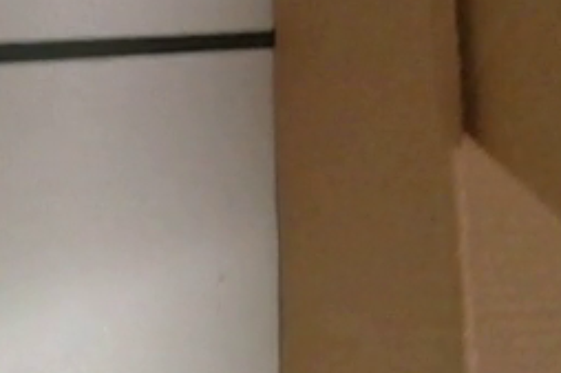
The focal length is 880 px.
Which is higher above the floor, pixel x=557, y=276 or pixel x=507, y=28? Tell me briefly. Pixel x=507, y=28 is higher.
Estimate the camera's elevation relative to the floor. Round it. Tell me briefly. It's 15 centimeters up.
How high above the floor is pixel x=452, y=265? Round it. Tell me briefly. It's 5 centimeters up.
